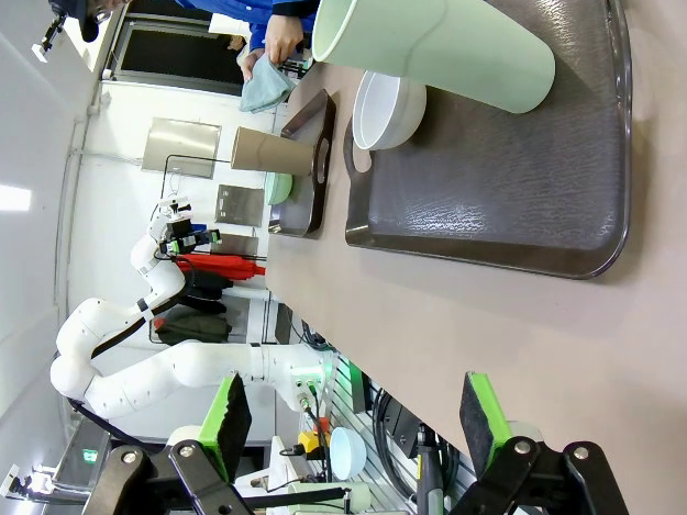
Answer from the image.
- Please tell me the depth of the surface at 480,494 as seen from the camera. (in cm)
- 7.6 cm
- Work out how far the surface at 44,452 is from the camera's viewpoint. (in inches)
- 108.3 in
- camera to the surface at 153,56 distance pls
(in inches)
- 152.4 in
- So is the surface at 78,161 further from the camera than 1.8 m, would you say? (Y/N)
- Y
